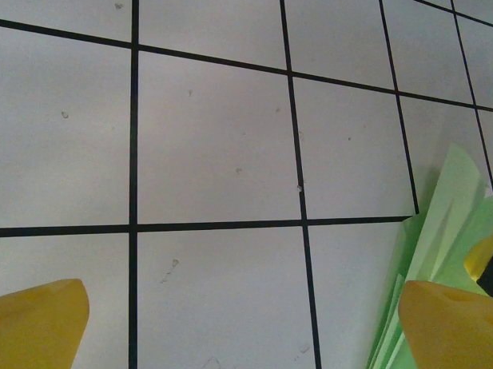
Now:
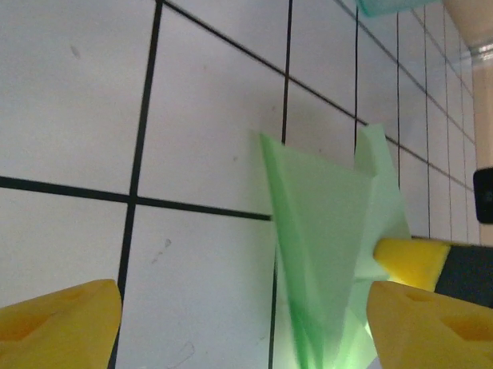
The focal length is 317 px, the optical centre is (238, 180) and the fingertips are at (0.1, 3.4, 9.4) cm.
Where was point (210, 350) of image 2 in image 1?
[239, 366]
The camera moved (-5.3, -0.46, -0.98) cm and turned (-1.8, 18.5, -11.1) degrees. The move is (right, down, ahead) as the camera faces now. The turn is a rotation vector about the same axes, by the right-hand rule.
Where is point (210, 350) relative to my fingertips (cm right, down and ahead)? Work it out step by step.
Match in image 1: (239, 366)
Lens distortion: small
Corrected for the turn = (239, 366) rotated by (1.8, -18.5, 11.1) degrees = (97, 352)
Shift in x = 97 - 210 = -113 px
Pixels from centre = 97 - 238 = -141 px
Depth = (focal length * move right - pixels from centre * move ahead) / shift = (317 * (-5.3) - (-141) * (-0.98)) / (-113) = (-1680.1 - 138.18) / (-113) = -1818.28 / (-113) = 16.1 cm
Right of the camera = (x - centre x) * depth / focal length = (210 - 238) * 16.1 / 317 = -1.4 cm
Down from the camera = (y - centre y) * depth / focal length = (350 - 180) * 16.1 / 317 = 8.6 cm
From the fingertips = (right, down, depth) - fingertips = (-1.4, 8.6, 16.1) - (0.1, 3.4, 9.4) = (-1.5, 5.2, 6.7) cm
Is that point where the fingertips would close? no
